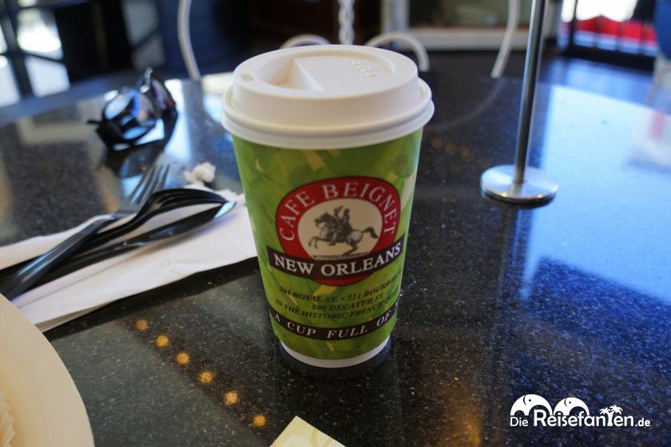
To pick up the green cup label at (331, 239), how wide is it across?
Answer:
9.5 cm
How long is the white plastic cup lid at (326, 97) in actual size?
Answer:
9.0 cm
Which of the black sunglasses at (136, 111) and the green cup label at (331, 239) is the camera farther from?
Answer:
the black sunglasses
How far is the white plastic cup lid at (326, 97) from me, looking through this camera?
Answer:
36.2 cm
